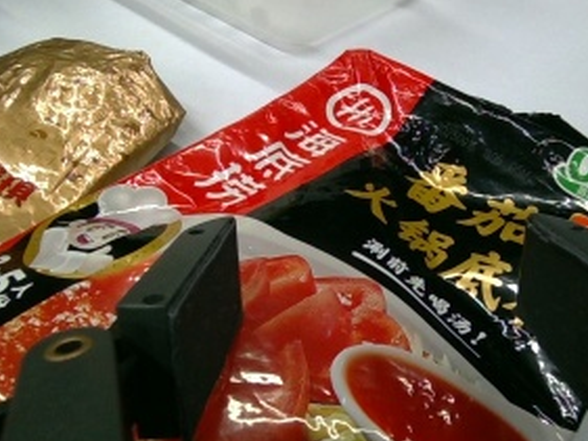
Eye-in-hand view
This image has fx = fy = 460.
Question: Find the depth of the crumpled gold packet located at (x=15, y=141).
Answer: 6.5 inches

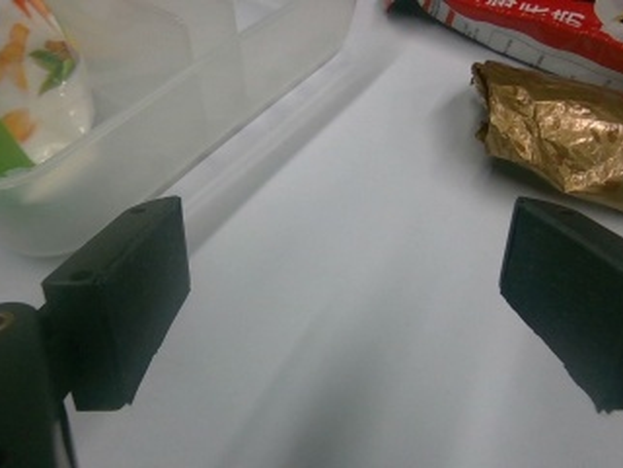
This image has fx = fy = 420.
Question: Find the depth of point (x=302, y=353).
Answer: 5.7 inches

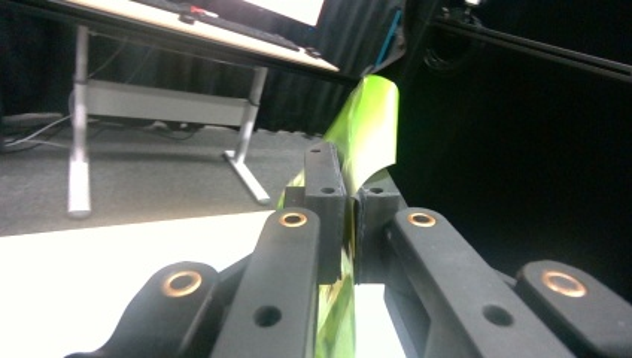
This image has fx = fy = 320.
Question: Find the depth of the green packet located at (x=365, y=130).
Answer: 4.2 inches

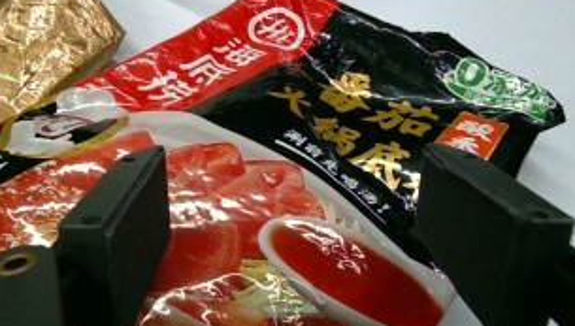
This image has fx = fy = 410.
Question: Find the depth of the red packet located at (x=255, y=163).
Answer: 4.8 inches

